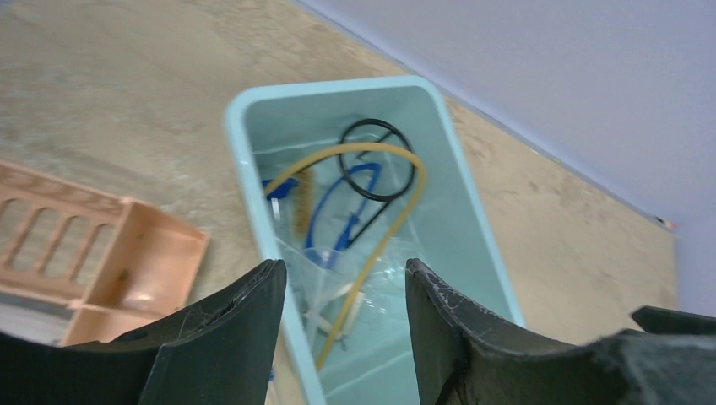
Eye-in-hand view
[request] How long would a straight line from the point at (200, 272) to the point at (322, 285) be in cm?
[reply] 12.4 cm
[request] How long would a straight line from the point at (637, 168) to the point at (43, 148) be in cm?
[reply] 85.3 cm
[request] How long would a straight line from the point at (434, 257) to the point at (120, 161) be in cm?
[reply] 34.7 cm
[request] Does the point at (290, 192) lie beyond 100 cm of the camera?
[reply] no
[request] Could you estimate how far the point at (200, 272) is from the camera in cm?
[reply] 36.8 cm
[request] Work out how far the point at (637, 168) is from the camera's viewpoint. [cm]
[reply] 64.7 cm
